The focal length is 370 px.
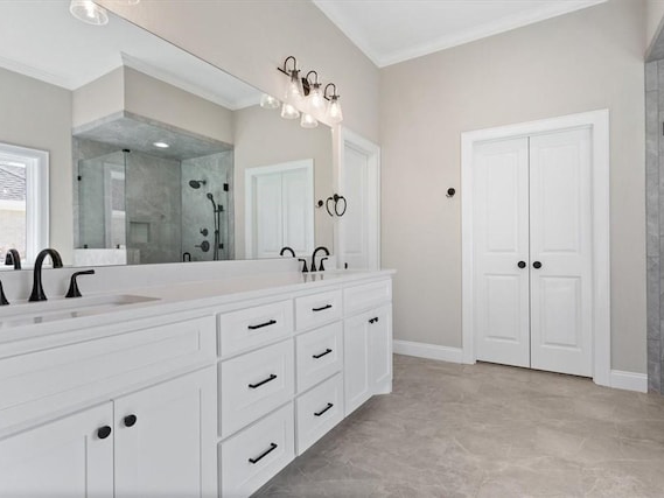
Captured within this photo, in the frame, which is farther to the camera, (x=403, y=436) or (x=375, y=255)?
(x=375, y=255)

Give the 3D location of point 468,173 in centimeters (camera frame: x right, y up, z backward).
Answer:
(124, 69, -331)

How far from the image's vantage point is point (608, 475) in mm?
1674

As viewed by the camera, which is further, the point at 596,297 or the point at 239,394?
the point at 596,297

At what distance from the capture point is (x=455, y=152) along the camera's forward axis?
3.37m

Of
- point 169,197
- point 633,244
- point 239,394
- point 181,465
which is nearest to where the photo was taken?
point 181,465

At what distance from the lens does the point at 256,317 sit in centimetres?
146

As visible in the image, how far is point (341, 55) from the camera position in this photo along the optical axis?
316 cm

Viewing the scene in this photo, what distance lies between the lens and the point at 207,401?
1.25 m

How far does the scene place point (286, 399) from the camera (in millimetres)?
1604

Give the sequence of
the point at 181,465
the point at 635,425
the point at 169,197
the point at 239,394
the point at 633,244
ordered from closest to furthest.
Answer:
the point at 181,465 < the point at 239,394 < the point at 169,197 < the point at 635,425 < the point at 633,244

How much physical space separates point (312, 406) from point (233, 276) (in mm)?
820

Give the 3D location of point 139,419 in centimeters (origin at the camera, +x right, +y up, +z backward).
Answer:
(-54, -48, -106)

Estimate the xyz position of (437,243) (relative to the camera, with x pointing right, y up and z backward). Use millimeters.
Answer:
(1000, 55, -3472)

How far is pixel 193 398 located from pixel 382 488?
97cm

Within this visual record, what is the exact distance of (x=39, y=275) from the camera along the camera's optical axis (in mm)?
1254

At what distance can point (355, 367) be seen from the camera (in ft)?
6.99

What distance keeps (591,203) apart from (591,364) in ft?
4.18

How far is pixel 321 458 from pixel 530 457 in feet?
3.44

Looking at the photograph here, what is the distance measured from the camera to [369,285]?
7.55 feet

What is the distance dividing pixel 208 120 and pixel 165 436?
5.10ft

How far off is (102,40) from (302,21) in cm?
159

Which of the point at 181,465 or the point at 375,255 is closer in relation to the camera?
the point at 181,465
